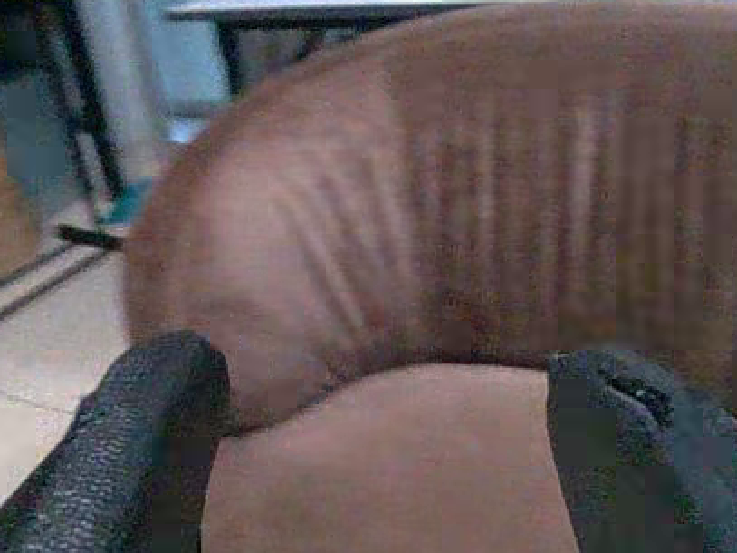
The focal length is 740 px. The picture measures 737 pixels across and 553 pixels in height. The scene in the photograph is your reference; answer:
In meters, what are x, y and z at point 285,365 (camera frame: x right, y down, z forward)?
(-0.088, 0.093, 0.765)

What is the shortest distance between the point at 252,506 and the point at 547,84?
0.507 m

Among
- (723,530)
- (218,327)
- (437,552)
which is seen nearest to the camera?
(723,530)

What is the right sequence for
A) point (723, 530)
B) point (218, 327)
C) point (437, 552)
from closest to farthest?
1. point (723, 530)
2. point (437, 552)
3. point (218, 327)

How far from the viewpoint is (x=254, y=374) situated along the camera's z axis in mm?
742

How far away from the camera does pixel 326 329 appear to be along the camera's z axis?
0.793 metres

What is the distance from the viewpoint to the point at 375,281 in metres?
0.806

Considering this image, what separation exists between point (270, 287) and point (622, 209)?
0.356m

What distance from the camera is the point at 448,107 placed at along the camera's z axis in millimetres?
793

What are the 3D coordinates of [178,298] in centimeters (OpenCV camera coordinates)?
(-18.2, 2.1, 69.8)

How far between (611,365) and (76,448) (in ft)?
0.204

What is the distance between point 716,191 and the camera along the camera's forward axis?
0.704 meters

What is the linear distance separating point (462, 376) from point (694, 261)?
26.1cm

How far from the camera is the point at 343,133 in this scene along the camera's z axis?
787mm

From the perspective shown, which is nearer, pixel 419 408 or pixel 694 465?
pixel 694 465

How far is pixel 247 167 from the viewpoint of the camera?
74.4 centimetres

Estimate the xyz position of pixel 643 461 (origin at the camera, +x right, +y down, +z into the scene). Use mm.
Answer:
(28, 19, 75)

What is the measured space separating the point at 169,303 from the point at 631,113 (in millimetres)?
484

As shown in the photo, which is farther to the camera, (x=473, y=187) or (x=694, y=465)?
(x=473, y=187)

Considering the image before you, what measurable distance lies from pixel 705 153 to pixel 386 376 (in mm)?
392

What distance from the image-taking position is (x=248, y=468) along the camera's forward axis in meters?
0.696

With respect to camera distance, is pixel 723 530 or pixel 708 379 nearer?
pixel 723 530

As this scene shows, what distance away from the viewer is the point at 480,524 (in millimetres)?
601
